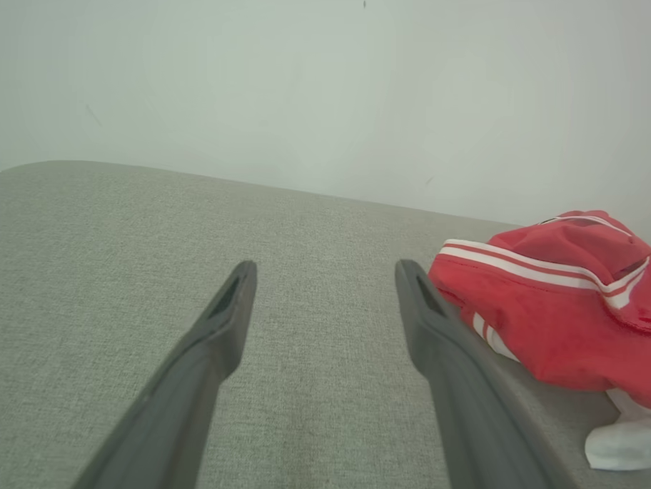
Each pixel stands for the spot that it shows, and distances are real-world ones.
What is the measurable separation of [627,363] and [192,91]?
0.615 m

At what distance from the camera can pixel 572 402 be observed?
0.230m

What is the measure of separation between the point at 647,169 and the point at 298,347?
815mm

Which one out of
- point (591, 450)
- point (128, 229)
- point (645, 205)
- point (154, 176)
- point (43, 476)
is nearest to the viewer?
point (43, 476)

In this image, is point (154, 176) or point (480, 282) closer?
point (480, 282)

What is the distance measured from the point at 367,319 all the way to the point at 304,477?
11.7 centimetres

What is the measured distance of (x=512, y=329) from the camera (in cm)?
23.5

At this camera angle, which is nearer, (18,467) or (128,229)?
(18,467)

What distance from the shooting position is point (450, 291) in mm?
251

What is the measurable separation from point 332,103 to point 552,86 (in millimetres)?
374

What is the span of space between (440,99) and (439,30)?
101 millimetres

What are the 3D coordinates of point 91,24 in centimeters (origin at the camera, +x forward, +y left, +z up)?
(50.0, 34.4, 32.5)

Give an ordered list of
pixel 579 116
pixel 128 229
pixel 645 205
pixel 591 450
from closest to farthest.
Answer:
pixel 591 450, pixel 128 229, pixel 579 116, pixel 645 205

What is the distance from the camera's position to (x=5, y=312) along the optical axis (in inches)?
8.15

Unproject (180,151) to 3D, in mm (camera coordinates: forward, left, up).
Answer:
(594, 249, 160)

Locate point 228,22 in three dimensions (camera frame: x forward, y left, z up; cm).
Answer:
(51.4, 14.4, 32.8)

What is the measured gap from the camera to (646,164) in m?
0.657

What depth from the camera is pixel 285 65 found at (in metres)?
0.545

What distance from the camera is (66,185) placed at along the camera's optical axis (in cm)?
36.7

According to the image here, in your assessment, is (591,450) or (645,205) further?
(645,205)

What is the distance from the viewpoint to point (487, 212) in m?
0.684

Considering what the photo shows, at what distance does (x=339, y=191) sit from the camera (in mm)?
649

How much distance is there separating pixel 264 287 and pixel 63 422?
14.6cm
